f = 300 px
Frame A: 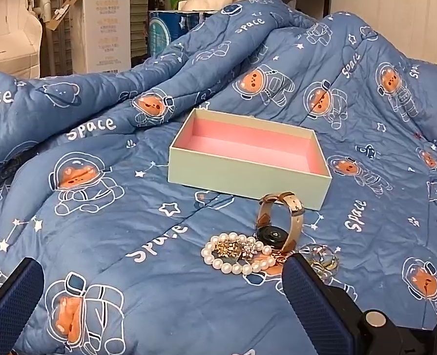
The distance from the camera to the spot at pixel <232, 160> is 34.5 cm.
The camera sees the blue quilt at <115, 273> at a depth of 23.2 cm.
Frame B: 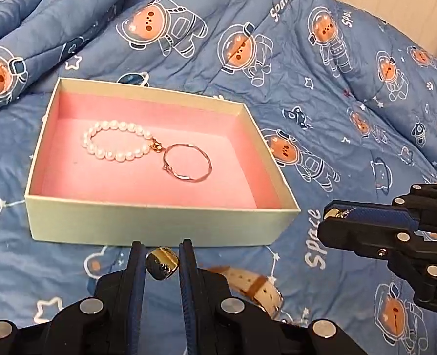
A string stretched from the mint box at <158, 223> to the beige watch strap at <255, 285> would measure 7.5 cm.
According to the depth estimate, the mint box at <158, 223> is 19.4 cm from the camera.
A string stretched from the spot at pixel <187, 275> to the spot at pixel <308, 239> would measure 21.3 cm.
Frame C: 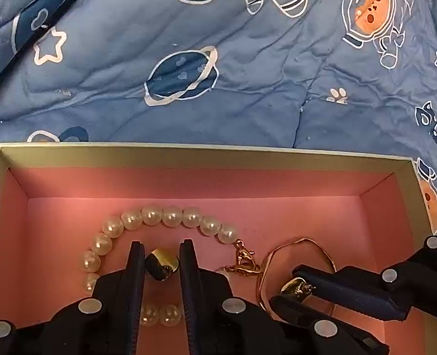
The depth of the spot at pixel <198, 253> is 13.5 cm.
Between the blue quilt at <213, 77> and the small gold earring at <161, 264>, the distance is 11.7 cm.
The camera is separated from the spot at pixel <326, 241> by 15.9 cm.
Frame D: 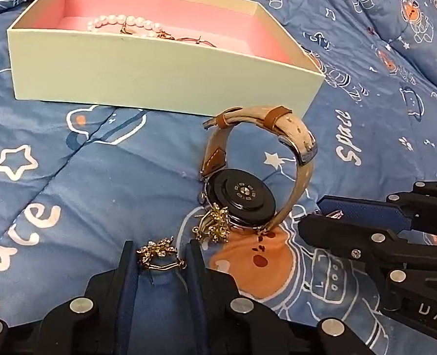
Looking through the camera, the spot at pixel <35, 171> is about 12.3 cm away.
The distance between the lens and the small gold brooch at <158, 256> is 11.9 cm.
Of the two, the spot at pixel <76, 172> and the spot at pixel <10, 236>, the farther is the spot at pixel <76, 172>.
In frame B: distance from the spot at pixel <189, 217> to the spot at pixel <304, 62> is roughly 42.2 cm
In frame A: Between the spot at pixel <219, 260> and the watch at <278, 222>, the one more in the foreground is the spot at pixel <219, 260>.
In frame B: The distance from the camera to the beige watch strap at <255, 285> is 16.5 cm.
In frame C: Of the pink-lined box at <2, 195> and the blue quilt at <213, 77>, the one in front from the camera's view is the pink-lined box.
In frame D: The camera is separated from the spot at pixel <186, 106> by 18.4 cm.
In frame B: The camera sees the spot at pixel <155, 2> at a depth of 32.6 cm.
